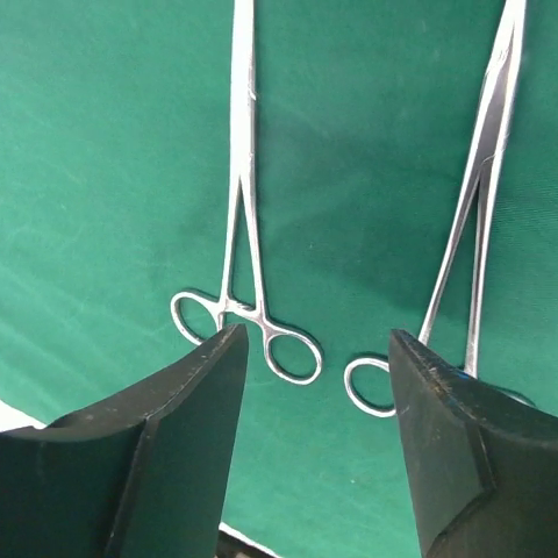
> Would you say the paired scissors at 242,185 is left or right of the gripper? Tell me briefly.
My answer: left.
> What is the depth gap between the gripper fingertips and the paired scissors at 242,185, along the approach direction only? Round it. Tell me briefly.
About 5 cm, forward only.
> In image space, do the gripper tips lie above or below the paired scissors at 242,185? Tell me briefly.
In the 2D image, the gripper tips are below the paired scissors at 242,185.
